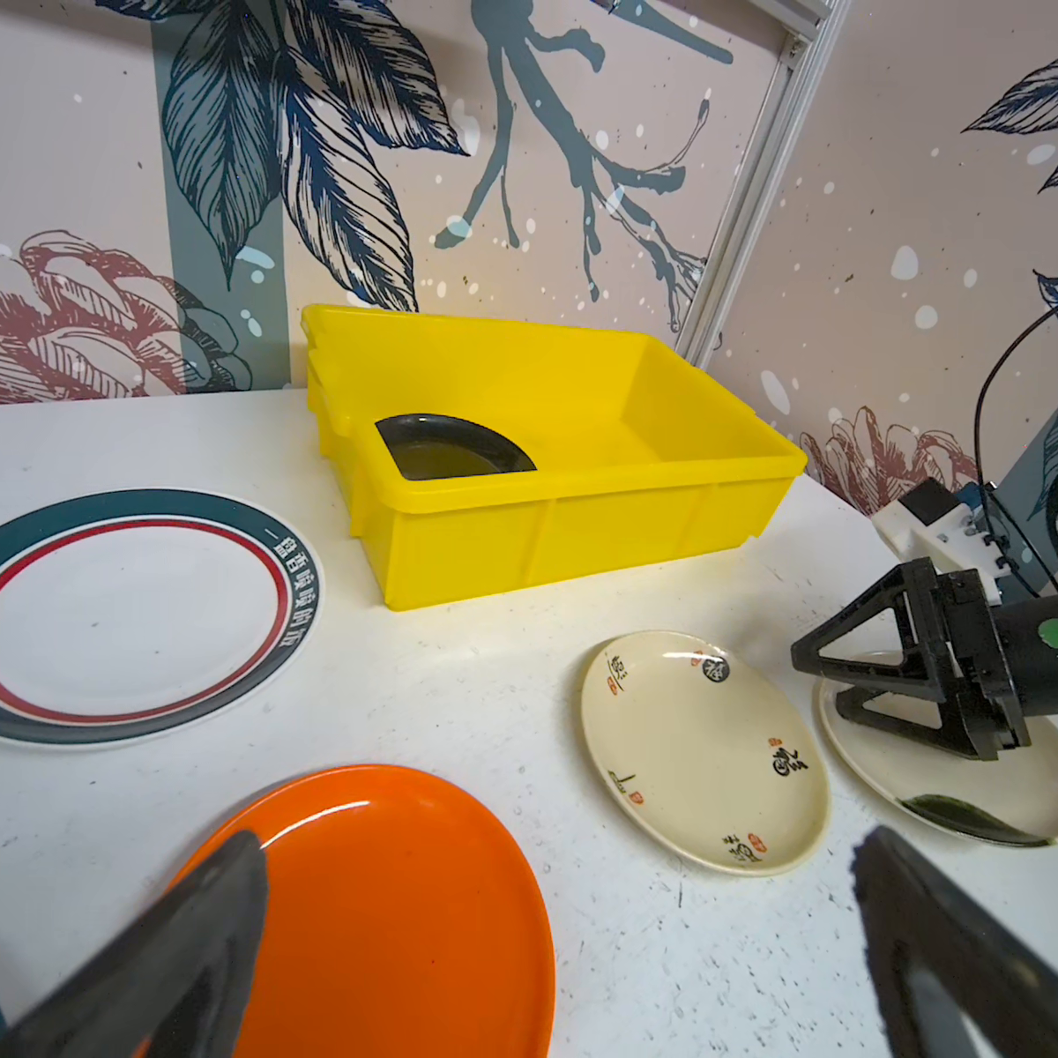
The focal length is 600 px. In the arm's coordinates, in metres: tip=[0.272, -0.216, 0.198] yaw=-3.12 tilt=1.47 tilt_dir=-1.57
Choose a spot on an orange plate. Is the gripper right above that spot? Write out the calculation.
Orange plate: pixel (394, 898)
Spot straight below the gripper: below the image
Offset right in the image ≈ -0.021 m
Offset up in the image ≈ 0.080 m
Image right, in the arm's axes = (cos(yaw), sin(yaw)) = (cos(-3.12), sin(-3.12)) = (-1.000, -0.022)
Image up, in the arm's axes = (-sin(yaw), cos(yaw)) = (0.022, -1.000)
Move = offset right × image right + offset up × image up = -0.021 × (-1.000, -0.022) + 0.080 × (0.022, -1.000) = (0.023, -0.080) m
Goal = tip + move = (0.272, -0.216) + (0.023, -0.080) = (0.295, -0.296) m
Distance to move = √(0.023² + (-0.080)²) = 0.083 m
Lined up (within 0.02 m)? 0.083 ≥ 0.02, so no
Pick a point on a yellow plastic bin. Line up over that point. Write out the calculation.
Yellow plastic bin: pixel (568, 539)
Spot straight below the gripper: below the image
Offset right in the image ≈ 0.047 m
Offset up in the image ≈ 0.293 m
Image right, in the arm's axes = (cos(yaw), sin(yaw)) = (cos(-3.12), sin(-3.12)) = (-1.000, -0.022)
Image up, in the arm's axes = (-sin(yaw), cos(yaw)) = (0.022, -1.000)
Move = offset right × image right + offset up × image up = 0.047 × (-1.000, -0.022) + 0.293 × (0.022, -1.000) = (-0.041, -0.294) m
Goal = tip + move = (0.272, -0.216) + (-0.041, -0.294) = (0.231, -0.510) m
Distance to move = √((-0.041)² + (-0.294)²) = 0.297 m
Lined up to begin with (within 0.02 m)? 0.297 ≥ 0.02, so no
